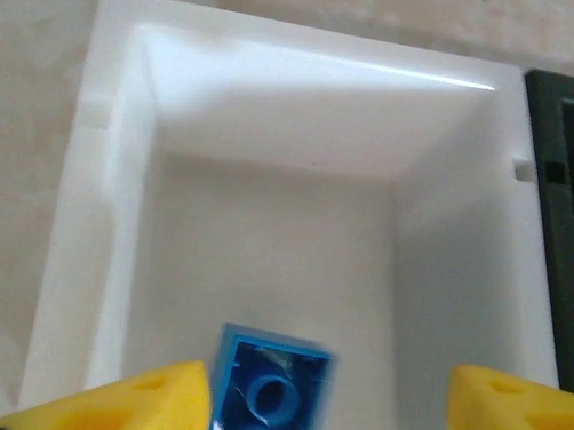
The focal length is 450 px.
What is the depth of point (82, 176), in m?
0.098
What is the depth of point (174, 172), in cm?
18.0
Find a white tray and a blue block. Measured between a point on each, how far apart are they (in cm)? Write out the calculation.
White tray: pixel (289, 178), depth ~ 18.9 cm
Blue block: pixel (271, 377), depth ~ 12.2 cm
Difference across the image ~ 6.0 cm
Depth difference = 18.9 - 12.2 = 6.7 cm
Total distance = sqrt(difference across the image**2 + depth difference**2) = sqrt(6.0**2 + 6.7**2) = 9.0 cm
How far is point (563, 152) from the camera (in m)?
0.131
